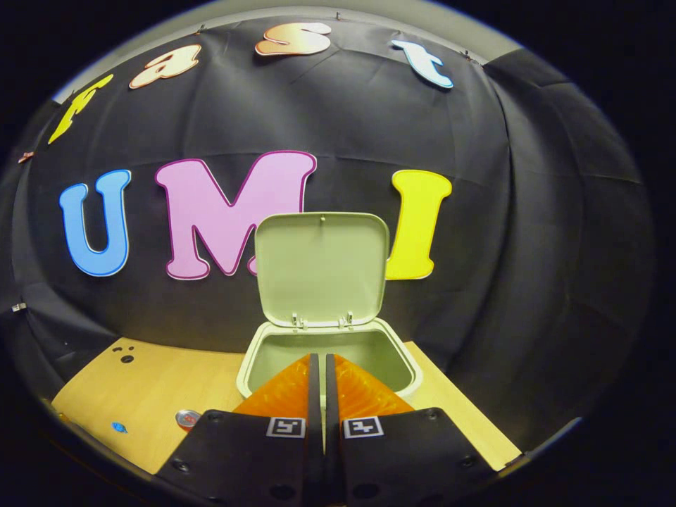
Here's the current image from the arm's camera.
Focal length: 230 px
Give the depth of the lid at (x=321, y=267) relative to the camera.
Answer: roughly 32 cm
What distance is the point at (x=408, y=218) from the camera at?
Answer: roughly 50 cm
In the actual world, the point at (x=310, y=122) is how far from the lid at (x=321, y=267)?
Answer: roughly 34 cm
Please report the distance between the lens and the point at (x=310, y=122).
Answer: roughly 40 cm
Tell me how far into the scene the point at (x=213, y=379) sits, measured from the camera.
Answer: roughly 47 cm
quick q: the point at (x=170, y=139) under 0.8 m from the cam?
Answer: yes
